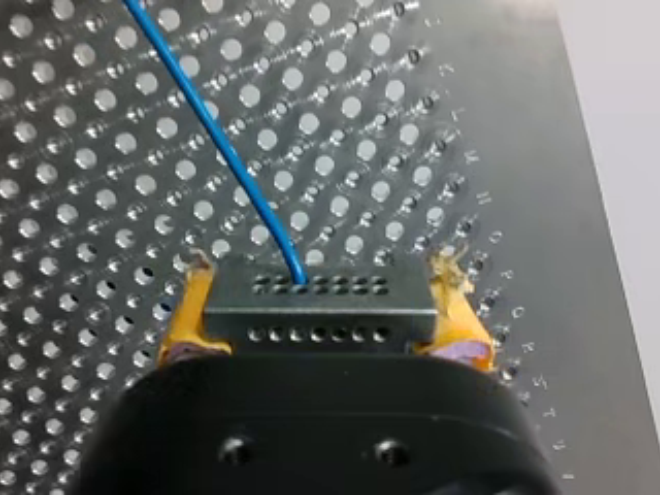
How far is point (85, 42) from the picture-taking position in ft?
0.885

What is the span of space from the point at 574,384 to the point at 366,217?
0.156 meters

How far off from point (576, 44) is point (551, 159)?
5.4cm

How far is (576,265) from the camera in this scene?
325mm

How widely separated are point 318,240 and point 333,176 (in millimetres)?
32

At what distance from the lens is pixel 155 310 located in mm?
310

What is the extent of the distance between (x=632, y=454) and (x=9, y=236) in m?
0.356

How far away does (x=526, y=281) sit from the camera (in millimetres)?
327

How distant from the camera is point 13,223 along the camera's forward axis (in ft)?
0.960

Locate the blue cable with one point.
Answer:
[223,145]

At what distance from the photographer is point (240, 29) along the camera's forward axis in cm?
27.3

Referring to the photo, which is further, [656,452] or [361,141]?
[656,452]

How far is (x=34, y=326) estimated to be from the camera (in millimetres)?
309

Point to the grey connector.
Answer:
[316,314]

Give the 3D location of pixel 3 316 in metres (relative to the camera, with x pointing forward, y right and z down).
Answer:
(0.307, -0.162, 0.034)

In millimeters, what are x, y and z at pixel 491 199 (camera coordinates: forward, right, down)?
(312, 81, -24)

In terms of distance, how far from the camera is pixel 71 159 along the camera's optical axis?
285mm

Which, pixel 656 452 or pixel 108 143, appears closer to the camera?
pixel 108 143
